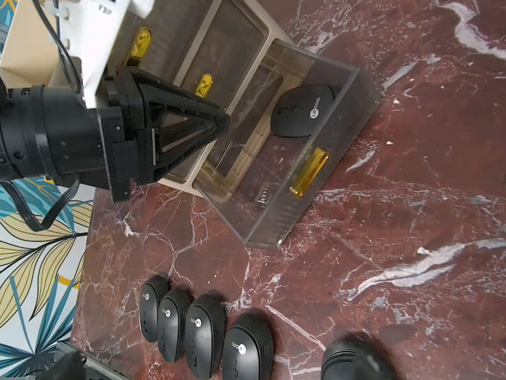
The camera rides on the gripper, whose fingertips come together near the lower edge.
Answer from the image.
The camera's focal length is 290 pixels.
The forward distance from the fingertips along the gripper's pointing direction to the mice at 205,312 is 21.6 cm.
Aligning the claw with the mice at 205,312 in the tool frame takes 1.3 cm left and 20.1 cm down.
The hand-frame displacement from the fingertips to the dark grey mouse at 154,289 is 10.0 cm left, 24.1 cm down and 29.8 cm forward.
